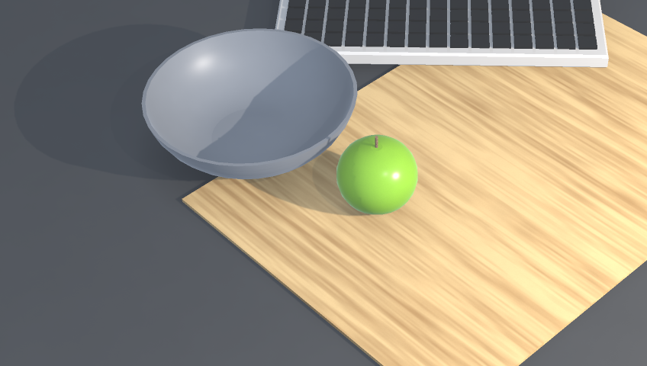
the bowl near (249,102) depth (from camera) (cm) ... 107.7
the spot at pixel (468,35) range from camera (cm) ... 111.4
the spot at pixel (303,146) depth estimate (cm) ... 103.1
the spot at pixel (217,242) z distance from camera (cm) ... 96.6
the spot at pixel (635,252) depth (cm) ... 93.7
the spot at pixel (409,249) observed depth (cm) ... 94.8
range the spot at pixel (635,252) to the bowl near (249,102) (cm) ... 35.5
